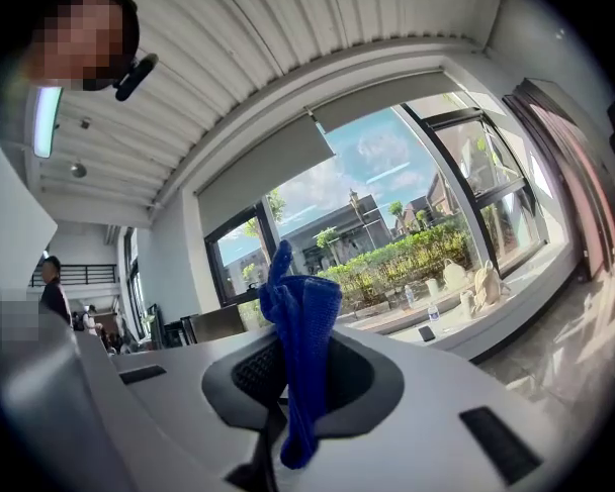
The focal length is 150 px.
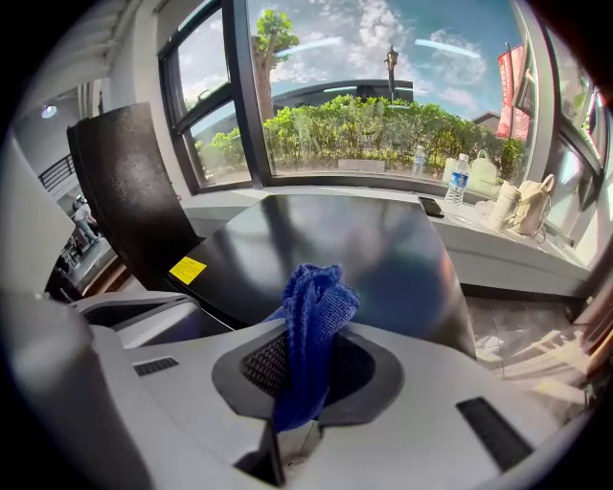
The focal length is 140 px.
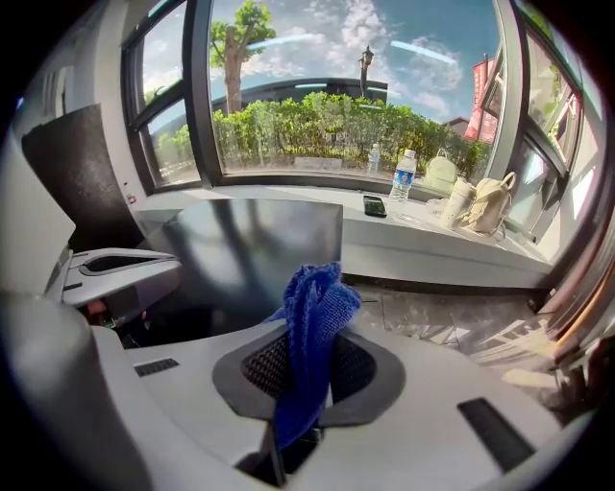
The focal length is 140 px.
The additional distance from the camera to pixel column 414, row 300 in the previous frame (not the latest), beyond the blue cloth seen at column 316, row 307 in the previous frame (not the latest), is 45 mm.
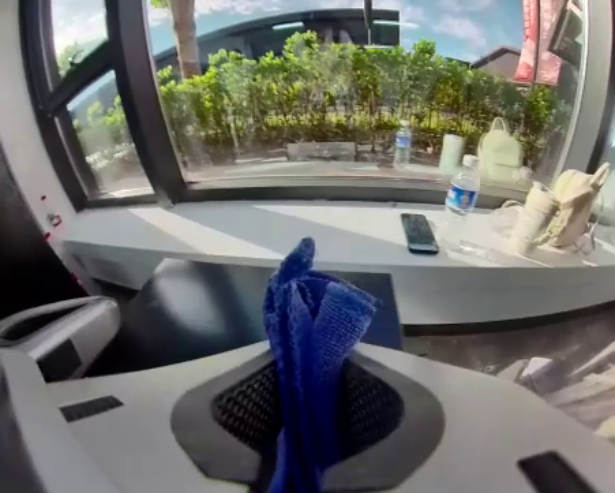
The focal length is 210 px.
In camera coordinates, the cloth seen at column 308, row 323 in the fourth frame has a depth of 82 mm.
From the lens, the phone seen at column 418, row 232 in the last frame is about 511 mm away.
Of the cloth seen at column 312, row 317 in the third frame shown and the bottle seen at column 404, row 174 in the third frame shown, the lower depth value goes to the cloth.
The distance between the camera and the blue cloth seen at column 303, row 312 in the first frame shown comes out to 85 mm.
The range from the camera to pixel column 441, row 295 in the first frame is 1007 mm.
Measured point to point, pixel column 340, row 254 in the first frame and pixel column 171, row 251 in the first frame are 2065 mm apart.
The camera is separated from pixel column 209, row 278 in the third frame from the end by 178 mm.
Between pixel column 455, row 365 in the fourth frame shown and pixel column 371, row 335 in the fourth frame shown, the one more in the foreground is pixel column 371, row 335 in the fourth frame shown.
